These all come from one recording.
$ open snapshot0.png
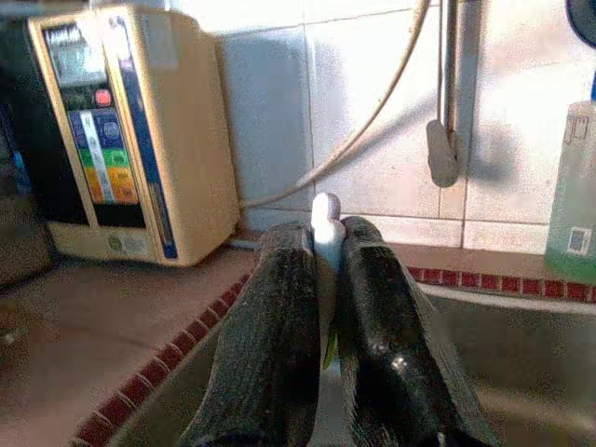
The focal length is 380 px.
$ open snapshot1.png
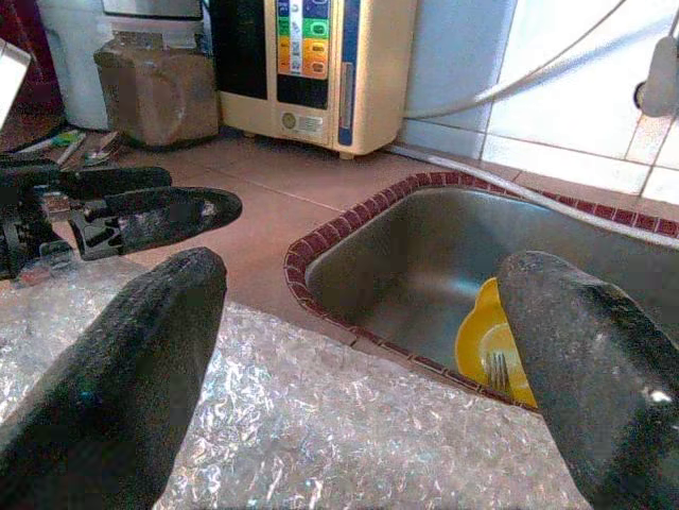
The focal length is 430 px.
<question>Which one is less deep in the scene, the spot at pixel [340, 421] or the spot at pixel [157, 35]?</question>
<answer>the spot at pixel [340, 421]</answer>
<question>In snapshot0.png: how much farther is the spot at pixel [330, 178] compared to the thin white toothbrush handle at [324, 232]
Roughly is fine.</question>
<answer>~417 mm</answer>
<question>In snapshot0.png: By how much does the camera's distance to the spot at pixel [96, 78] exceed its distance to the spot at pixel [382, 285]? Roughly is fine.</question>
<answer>~312 mm</answer>
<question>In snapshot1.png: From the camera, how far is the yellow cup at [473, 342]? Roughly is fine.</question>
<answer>~436 mm</answer>
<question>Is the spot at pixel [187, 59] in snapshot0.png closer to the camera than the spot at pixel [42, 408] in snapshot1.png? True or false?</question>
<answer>false</answer>
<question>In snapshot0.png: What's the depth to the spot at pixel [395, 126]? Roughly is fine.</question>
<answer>~450 mm</answer>
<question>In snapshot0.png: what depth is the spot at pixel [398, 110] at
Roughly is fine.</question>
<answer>~443 mm</answer>
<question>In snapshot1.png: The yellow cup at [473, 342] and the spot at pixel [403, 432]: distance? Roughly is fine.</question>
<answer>~315 mm</answer>
